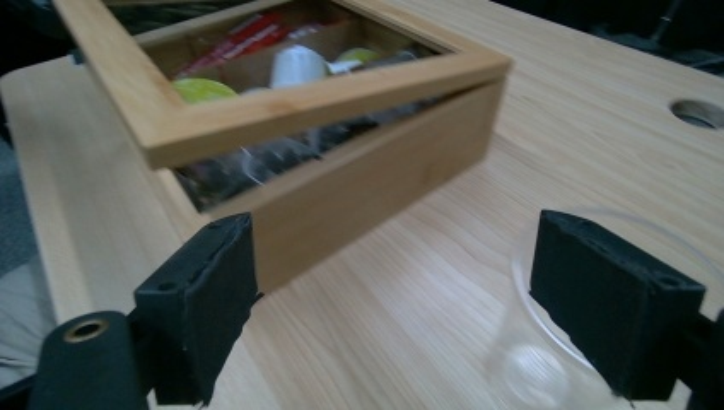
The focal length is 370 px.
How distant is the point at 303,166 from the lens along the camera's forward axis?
19.8 centimetres

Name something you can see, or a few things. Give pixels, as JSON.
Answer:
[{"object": "clear plastic cup", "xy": [547, 359]}]

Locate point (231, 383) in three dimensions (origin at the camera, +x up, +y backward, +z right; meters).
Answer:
(-0.094, -0.195, -0.068)

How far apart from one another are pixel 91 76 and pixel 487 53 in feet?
1.421

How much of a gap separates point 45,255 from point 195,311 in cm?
27.1

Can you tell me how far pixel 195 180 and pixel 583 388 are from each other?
0.237 m

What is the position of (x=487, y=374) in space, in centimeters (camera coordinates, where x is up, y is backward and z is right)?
(-9.0, -19.4, 6.6)

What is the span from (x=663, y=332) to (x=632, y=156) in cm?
30.9

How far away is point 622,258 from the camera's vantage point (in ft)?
0.219

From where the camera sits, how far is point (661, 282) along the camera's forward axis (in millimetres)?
60

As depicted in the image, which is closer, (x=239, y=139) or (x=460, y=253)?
(x=239, y=139)

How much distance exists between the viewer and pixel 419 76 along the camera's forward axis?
20.8 cm

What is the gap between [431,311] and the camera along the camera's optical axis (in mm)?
219

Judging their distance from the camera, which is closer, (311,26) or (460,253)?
(460,253)

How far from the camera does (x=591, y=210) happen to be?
0.881 feet

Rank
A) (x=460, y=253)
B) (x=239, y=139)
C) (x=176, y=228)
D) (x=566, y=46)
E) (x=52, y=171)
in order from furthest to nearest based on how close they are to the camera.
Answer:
(x=566, y=46)
(x=52, y=171)
(x=176, y=228)
(x=460, y=253)
(x=239, y=139)

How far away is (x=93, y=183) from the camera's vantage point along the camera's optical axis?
302 mm

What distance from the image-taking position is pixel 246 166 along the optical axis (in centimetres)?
22.1
